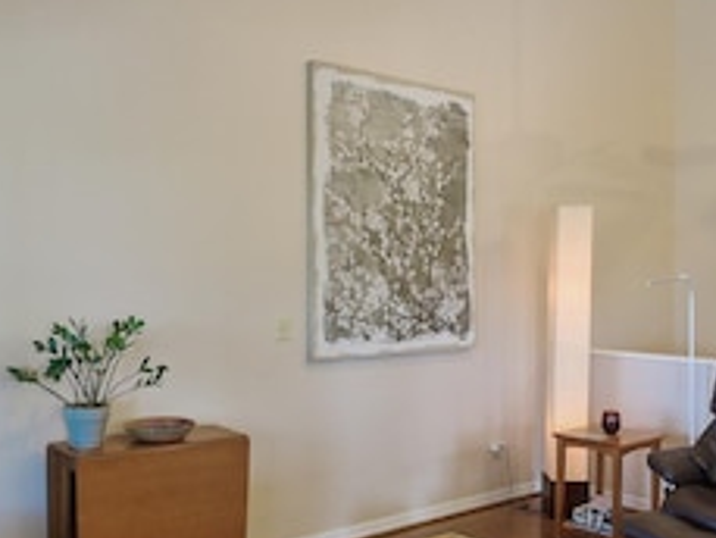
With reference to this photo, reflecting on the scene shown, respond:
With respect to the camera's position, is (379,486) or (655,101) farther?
(655,101)

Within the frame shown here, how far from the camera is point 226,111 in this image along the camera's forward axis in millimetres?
3991

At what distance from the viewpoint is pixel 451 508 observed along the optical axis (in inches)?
188

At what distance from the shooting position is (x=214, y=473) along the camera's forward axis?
3465 mm

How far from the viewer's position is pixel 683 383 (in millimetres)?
4662

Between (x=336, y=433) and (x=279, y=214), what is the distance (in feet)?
3.61

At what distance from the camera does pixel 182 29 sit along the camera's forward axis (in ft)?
12.7

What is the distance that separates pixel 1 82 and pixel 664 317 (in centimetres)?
422

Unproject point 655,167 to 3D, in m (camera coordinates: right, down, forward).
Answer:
(1.89, -0.64, 5.75)

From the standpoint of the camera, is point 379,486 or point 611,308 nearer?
point 379,486

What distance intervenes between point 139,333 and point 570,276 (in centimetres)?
230

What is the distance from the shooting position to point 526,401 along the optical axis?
5.13 meters

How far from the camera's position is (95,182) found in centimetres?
365

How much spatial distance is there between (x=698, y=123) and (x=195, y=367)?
12.1 ft

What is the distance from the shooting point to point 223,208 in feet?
13.1

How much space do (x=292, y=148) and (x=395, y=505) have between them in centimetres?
187

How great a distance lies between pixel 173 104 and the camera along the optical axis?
3.84 meters

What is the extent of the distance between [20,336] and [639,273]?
3.81 meters

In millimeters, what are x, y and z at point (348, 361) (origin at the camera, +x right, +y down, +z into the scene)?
(-47, 455, 4391)

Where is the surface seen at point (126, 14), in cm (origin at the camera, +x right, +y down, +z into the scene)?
(-96, -105, 372)
